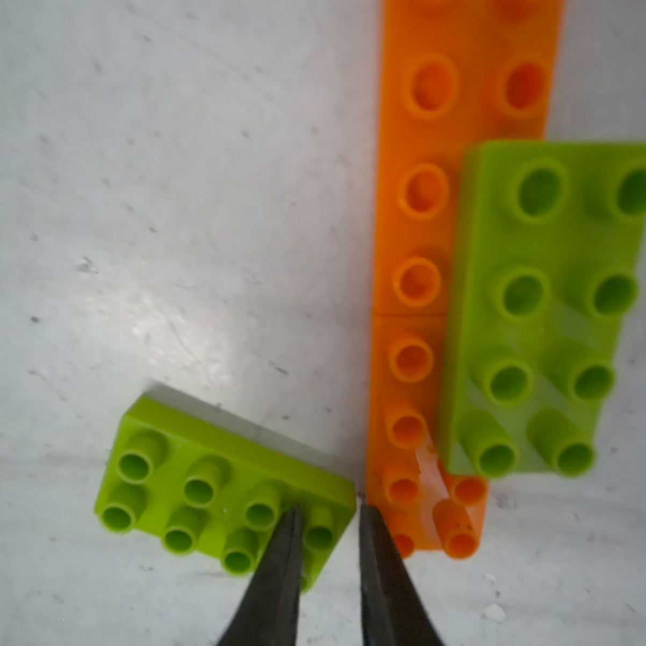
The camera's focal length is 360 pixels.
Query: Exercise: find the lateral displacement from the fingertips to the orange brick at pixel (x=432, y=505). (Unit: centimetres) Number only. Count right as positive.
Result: +2.4
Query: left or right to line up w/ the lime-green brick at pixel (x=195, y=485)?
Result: left
